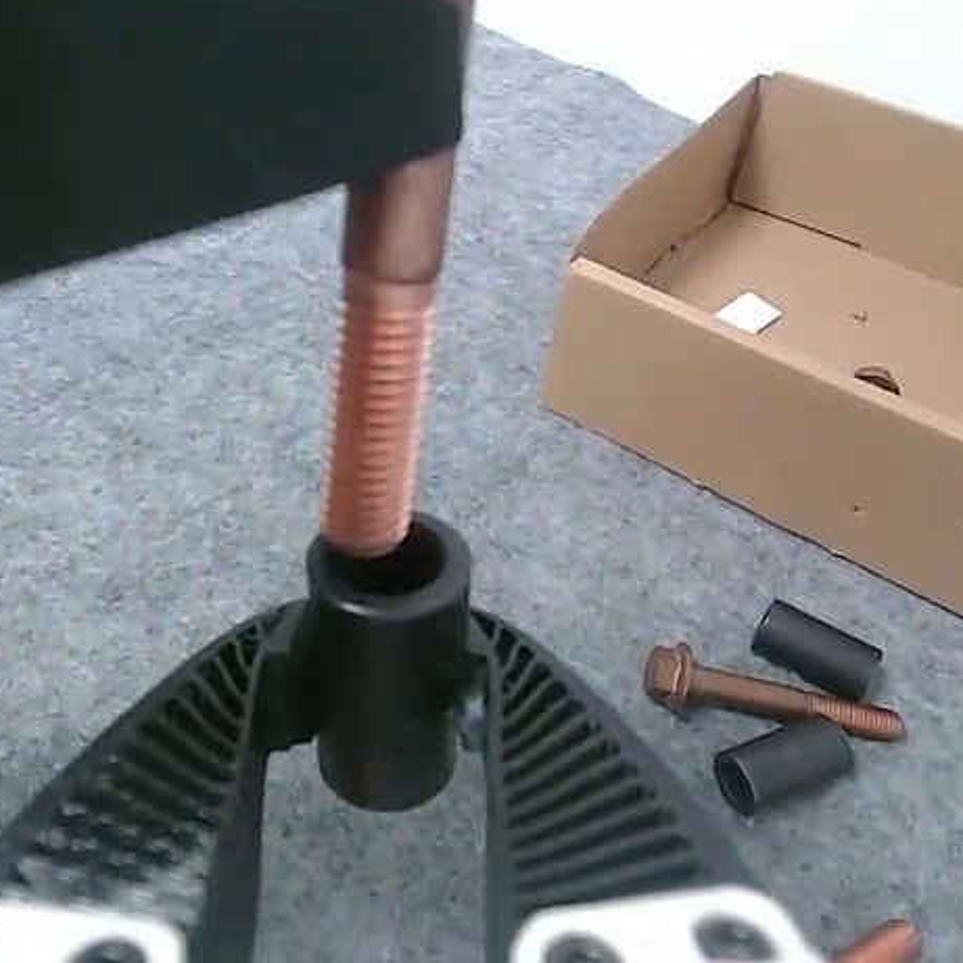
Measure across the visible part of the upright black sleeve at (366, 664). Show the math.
Physical span ≈ 2.0 cm
Edge pixels: (309, 667), (474, 660)
Span in the image = √((474 − 309)² + (667 − 660)²) = 165 px
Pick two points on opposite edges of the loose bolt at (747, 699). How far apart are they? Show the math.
Physical span ≈ 7.2 cm
Edge pixels: (645, 667), (881, 741)
Span in the image = √((881 − 645)² + (741 − 667)²) = 247 px
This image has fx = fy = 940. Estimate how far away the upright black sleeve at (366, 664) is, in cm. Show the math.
Depth = focal length × physical span ÷ span in the image = 940 × 2.0 ÷ 165 = 11.4 cm
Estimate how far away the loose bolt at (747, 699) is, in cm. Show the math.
Depth = focal length × physical span ÷ span in the image = 940 × 7.2 ÷ 247 = 27.4 cm
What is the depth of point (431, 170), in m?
0.086
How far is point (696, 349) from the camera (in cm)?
30.6
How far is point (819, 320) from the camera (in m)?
0.406
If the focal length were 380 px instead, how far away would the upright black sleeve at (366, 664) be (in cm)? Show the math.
Depth = focal length × physical span ÷ span in the image = 380 × 2.0 ÷ 165 = 4.6 cm
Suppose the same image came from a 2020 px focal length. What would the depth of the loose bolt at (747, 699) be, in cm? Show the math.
Depth = focal length × physical span ÷ span in the image = 2020 × 7.2 ÷ 247 = 58.9 cm
